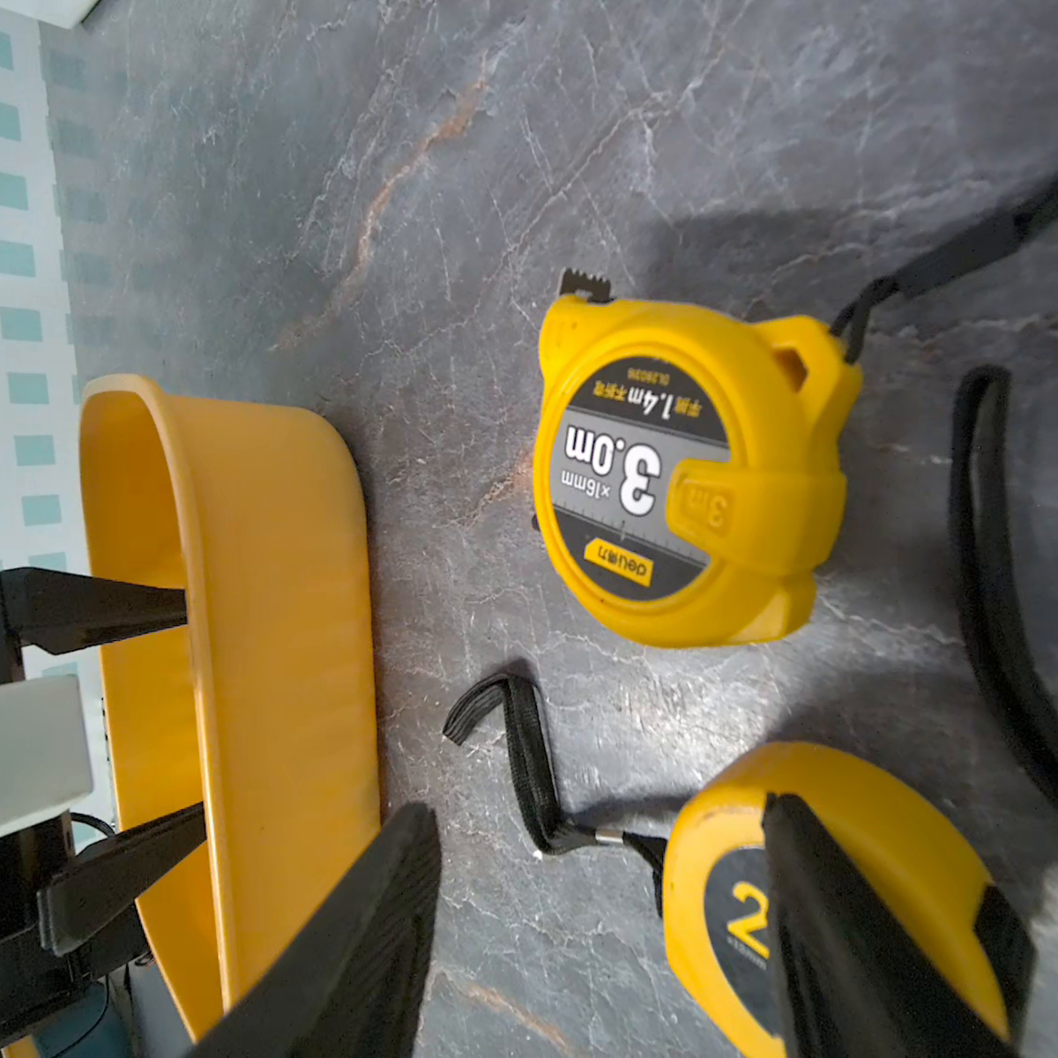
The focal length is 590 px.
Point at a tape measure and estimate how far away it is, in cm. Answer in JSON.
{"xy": [688, 479], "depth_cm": 9.7}
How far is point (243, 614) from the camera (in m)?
0.19
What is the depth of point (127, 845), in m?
0.21
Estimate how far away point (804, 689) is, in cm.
12.2
